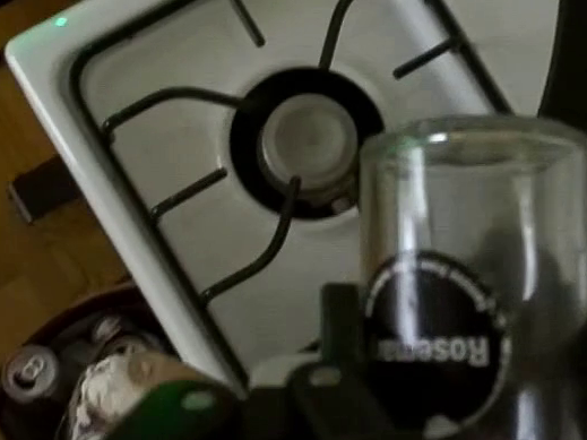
**Question:** Depth estimate for the spot at (506, 85), please. (Unit: cm)
**Answer:** 51.8

**Question:** Depth estimate for the spot at (59, 132), please. (Unit: cm)
**Answer:** 50.8

**Question:** Depth estimate for the spot at (146, 93), please. (Unit: cm)
**Answer:** 52.2

